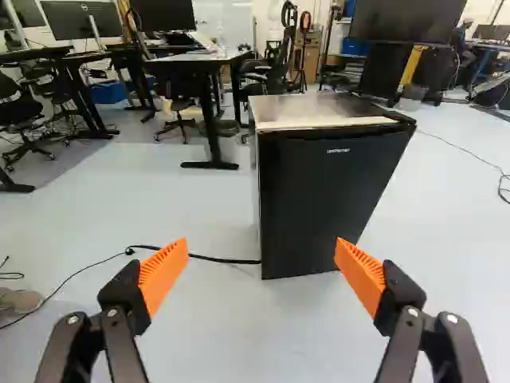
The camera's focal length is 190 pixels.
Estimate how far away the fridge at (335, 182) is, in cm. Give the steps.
Real span ≈ 46.7 cm
Edge pixels: (257, 188), (390, 178)
Span in the image = sqrt((390 - 257)^2 + (188 - 178)^2) = 133 px
Distance = focal length * real span / span in the image = 190 * 46.7 / 133 = 66.7 cm
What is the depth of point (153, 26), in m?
1.768
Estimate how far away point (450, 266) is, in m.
1.035
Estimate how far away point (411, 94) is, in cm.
316.5
